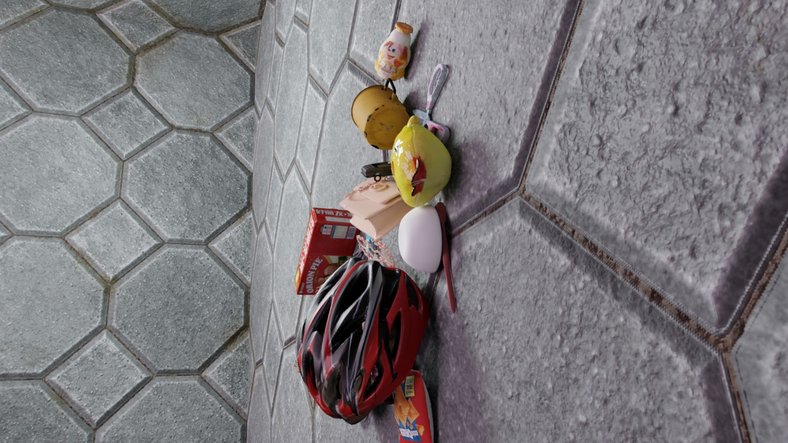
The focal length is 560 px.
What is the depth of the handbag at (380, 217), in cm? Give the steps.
Edge pixels: (355, 186), (398, 225)
Physical size ≈ 11.2 cm
Size in the image = √((398 - 355)² + (225 - 186)²) = 58 px
Depth = focal length · physical size / size in the image = 560 · 11.2 / 58 = 108.1 cm
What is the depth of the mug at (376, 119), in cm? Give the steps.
Edge pixels: (361, 91), (392, 148)
Physical size ≈ 12.6 cm
Size in the image = √((392 - 361)² + (148 - 91)²) = 65 px
Depth = focal length · physical size / size in the image = 560 · 12.6 / 65 = 108.6 cm
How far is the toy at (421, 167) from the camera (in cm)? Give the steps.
Edge pixels: (415, 115), (415, 207)
Physical size ≈ 15.3 cm
Size in the image = 207 - 115 = 92 px
Depth = focal length · physical size / size in the image = 560 · 15.3 / 92 = 93.1 cm
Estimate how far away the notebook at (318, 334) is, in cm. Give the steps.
Edge pixels: (348, 280), (302, 377)
Physical size ≈ 21.1 cm
Size in the image = √((348 - 302)² + (377 - 280)²) = 107 px
Depth = focal length · physical size / size in the image = 560 · 21.1 / 107 = 110.4 cm
